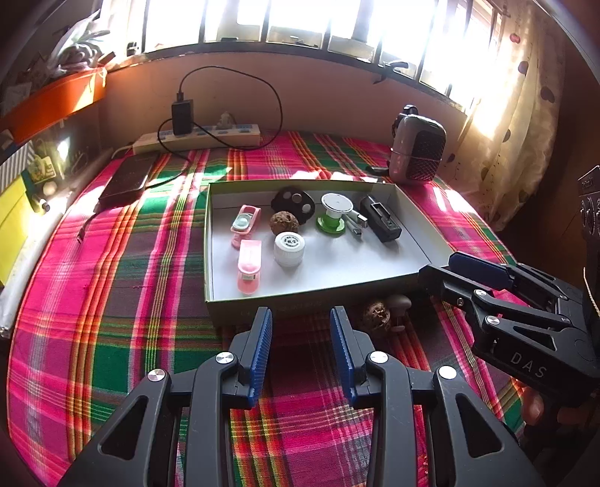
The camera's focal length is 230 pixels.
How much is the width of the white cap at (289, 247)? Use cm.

Best guess: 2.6 cm.

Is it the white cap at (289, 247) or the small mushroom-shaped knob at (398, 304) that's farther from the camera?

The white cap, I'd say.

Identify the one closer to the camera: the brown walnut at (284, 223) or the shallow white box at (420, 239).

Looks like the brown walnut.

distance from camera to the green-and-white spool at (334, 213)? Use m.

Approximately 0.233 m.

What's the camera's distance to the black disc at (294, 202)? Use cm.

Roughly 24.1 cm from the viewpoint.

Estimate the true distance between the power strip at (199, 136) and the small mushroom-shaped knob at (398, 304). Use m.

Straight line: 0.407 m.

